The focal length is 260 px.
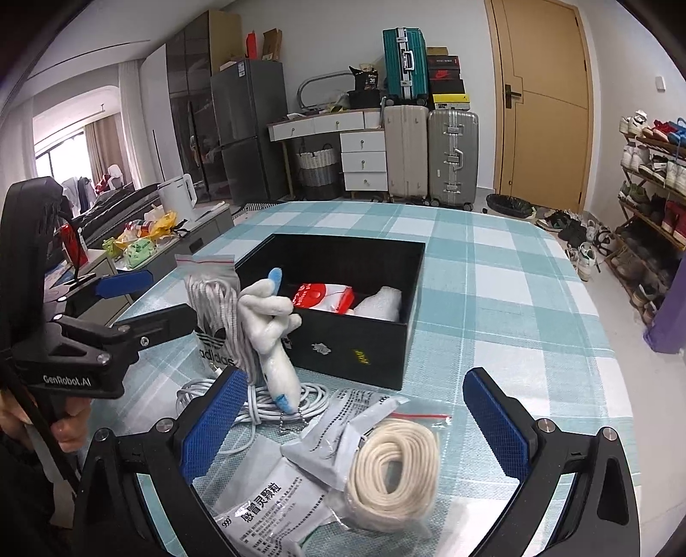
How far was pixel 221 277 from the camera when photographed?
0.570ft

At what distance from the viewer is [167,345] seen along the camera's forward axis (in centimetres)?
25.4

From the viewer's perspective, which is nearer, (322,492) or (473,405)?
(473,405)

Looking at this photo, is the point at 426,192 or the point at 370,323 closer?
the point at 370,323

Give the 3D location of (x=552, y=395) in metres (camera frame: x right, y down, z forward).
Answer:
(0.172, 0.085, 0.172)

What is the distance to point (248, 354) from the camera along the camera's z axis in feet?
0.638

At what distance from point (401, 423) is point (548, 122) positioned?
8.047 feet

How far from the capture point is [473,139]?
1364 millimetres

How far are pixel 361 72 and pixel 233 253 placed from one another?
5.939 ft

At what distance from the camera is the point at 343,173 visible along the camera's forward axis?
199.1 centimetres

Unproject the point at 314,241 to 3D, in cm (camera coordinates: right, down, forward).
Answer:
(-4.5, -6.2, 27.8)

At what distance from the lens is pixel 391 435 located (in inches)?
6.05

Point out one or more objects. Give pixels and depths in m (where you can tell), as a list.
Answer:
- cream rope coil (395, 454)
- black box (352, 343): 0.182 m
- white plush toy (270, 326): 0.161 m

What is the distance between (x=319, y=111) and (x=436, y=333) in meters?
2.105

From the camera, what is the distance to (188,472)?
0.052 meters

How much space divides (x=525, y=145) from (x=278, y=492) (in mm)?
2458

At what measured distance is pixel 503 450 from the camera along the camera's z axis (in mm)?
66

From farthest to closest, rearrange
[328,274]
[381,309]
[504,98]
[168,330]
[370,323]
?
[504,98] > [328,274] > [381,309] > [370,323] > [168,330]
